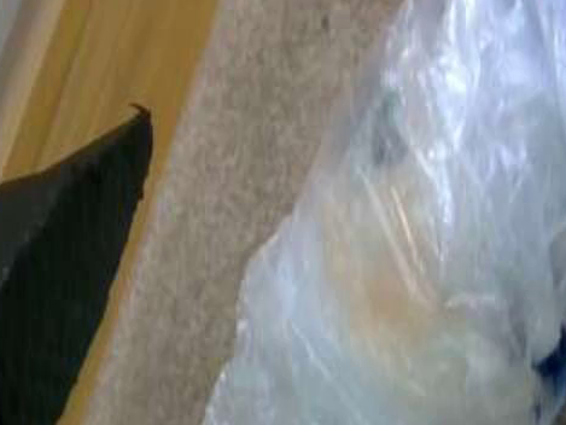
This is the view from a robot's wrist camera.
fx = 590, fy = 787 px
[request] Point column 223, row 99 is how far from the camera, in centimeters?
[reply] 34.1 centimeters.
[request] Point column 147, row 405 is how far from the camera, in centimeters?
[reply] 32.2 centimeters.
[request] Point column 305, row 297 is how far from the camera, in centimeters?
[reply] 11.7 centimeters.
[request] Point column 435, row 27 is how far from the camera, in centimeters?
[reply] 10.7 centimeters.
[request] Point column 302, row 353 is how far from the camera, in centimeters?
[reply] 11.7 centimeters.
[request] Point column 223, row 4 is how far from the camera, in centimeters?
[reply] 38.3 centimeters.
